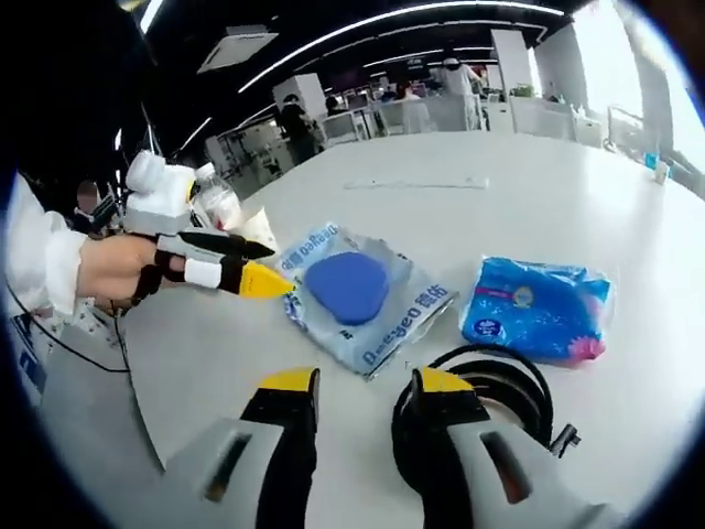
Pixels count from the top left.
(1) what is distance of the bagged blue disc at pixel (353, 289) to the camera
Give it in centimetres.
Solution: Roughly 22.9 cm
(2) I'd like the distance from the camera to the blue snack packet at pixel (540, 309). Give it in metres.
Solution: Roughly 0.150 m
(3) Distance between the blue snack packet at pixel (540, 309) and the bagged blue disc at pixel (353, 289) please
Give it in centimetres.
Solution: Roughly 17.6 cm
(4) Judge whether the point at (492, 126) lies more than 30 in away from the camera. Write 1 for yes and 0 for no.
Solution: 1
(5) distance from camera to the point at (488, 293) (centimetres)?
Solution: Roughly 17.3 cm
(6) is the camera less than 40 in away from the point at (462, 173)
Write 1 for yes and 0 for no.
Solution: 1
